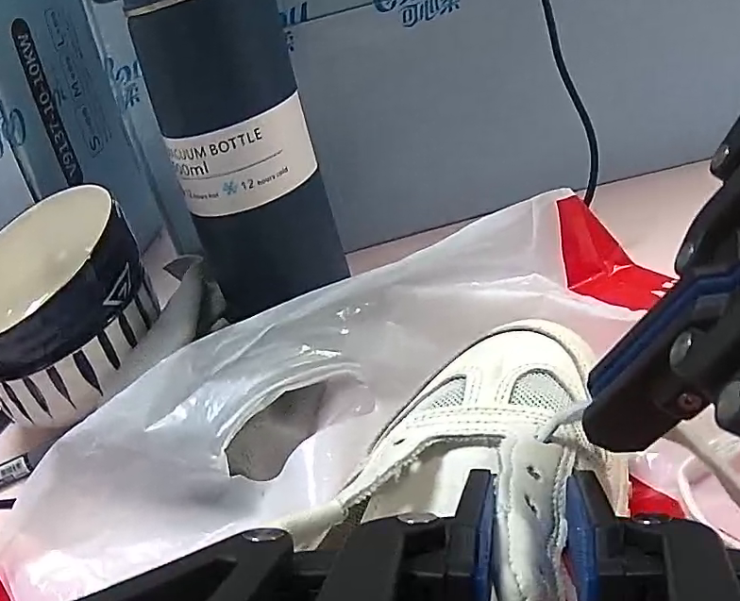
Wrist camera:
**Question:** Checking: how far is the spot at (414, 574) from my camera right now?
**Answer:** 105 mm

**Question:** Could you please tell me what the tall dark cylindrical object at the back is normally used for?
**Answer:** Keeping drinks hot or cold

**Question:** What depth would a depth sensor at the camera report for the striped bowl at pixel (88, 368)?
**Answer:** 327 mm

**Question:** Need the farther of the white shoe at pixel (514, 384) and the vacuum bottle at pixel (231, 101) from the camera.
**Answer:** the vacuum bottle

**Question:** I need the actual distance from the slick plastic bag at pixel (222, 403) to the striped bowl at pixel (88, 368), not the on-screen one.
**Answer:** 108 mm

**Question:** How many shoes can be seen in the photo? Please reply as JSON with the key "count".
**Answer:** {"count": 1}

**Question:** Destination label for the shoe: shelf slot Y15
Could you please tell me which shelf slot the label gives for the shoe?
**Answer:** The label gives shelf slot Y15 for the shoe.

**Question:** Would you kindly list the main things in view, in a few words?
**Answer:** Shoe, bottle, bowl, plastic bag, boxes, black grippers

